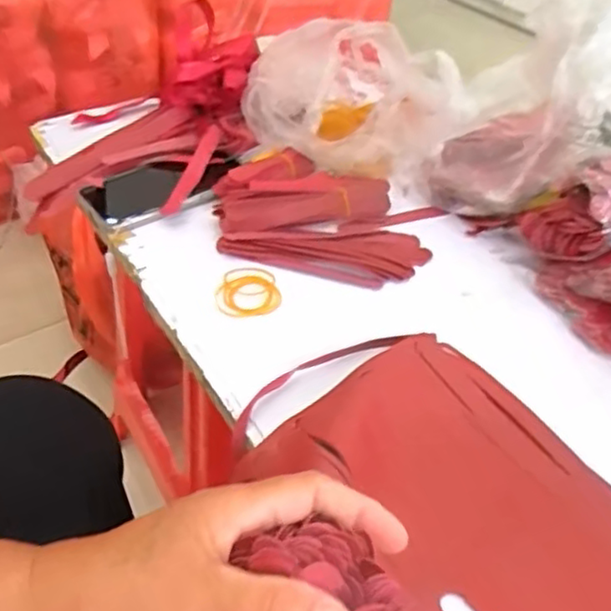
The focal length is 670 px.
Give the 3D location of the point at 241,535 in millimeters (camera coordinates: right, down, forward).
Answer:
(-26, 96, 267)

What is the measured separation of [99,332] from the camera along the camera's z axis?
99.1 centimetres

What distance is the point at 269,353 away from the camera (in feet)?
1.676

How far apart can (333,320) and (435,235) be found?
0.537 feet

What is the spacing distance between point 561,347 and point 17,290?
105.1cm

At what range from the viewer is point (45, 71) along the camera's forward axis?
4.356 feet

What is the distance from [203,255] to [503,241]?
0.910ft

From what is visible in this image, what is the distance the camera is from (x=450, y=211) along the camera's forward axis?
0.656 meters

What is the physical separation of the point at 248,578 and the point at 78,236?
747mm

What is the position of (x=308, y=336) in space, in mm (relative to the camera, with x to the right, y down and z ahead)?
(2, 26, 526)

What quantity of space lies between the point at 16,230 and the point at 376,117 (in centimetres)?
102.0

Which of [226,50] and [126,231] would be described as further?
[226,50]

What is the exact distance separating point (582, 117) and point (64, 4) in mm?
993

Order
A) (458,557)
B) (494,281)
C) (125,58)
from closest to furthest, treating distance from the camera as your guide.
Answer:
(458,557), (494,281), (125,58)

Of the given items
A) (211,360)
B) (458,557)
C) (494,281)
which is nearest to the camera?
(458,557)

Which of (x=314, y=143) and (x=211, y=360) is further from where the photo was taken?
(x=314, y=143)

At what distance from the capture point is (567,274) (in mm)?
572

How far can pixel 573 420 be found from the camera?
0.488 m

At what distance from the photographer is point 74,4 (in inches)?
49.17

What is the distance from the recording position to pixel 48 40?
1284mm

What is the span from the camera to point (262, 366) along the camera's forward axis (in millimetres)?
500

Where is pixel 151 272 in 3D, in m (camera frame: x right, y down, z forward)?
(-0.134, -0.027, 0.580)

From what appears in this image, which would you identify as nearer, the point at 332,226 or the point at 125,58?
the point at 332,226
